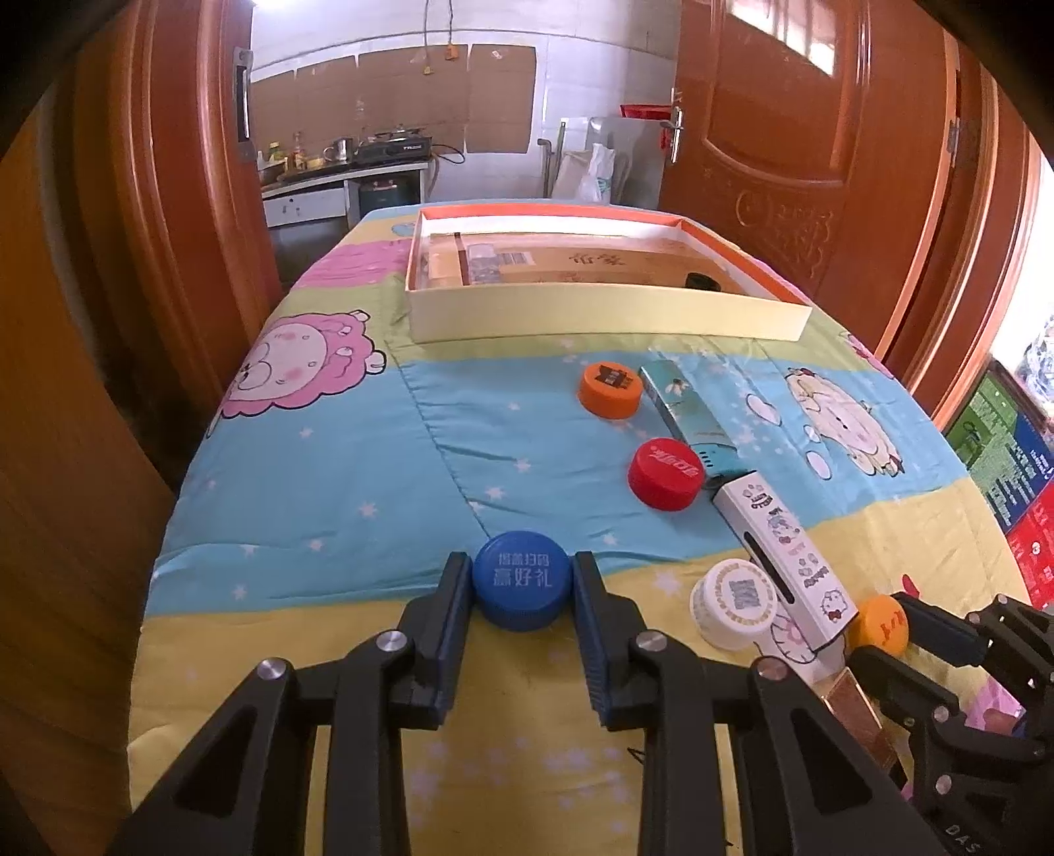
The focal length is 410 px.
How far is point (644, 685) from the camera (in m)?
0.069
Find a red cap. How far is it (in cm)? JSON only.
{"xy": [667, 473], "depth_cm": 14.6}
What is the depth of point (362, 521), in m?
0.135
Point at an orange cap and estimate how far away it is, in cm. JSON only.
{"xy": [609, 390], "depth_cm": 17.8}
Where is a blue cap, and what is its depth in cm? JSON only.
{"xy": [521, 571], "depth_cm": 11.2}
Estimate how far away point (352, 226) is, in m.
1.441
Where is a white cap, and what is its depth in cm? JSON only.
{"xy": [733, 602], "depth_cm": 11.0}
